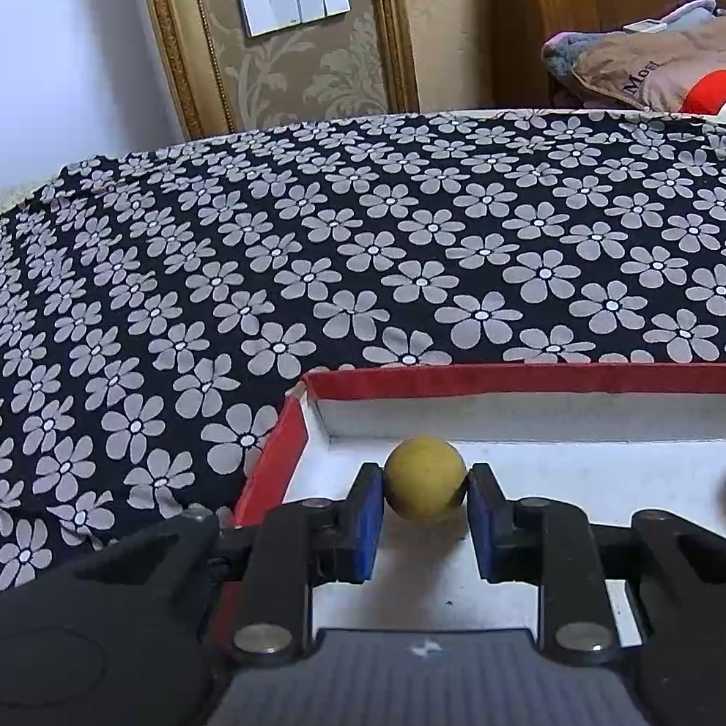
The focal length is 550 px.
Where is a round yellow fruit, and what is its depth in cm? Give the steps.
Pixel: (423, 474)
Edges: (424, 436), (424, 524)
Size in pixels = 524 - 436 = 88 px
Physical size ≈ 2.5 cm
Depth = focal length × physical size / size in pixels = 550 × 2.5 / 88 = 15.6 cm
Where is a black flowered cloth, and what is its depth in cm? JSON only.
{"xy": [94, 382], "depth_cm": 25.2}
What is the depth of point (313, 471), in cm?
18.7
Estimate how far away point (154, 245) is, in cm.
34.2
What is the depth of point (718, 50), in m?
0.905
